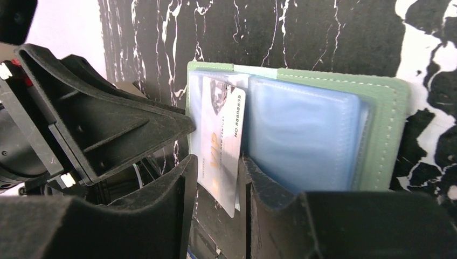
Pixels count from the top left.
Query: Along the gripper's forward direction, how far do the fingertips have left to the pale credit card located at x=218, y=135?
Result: 1.8 centimetres
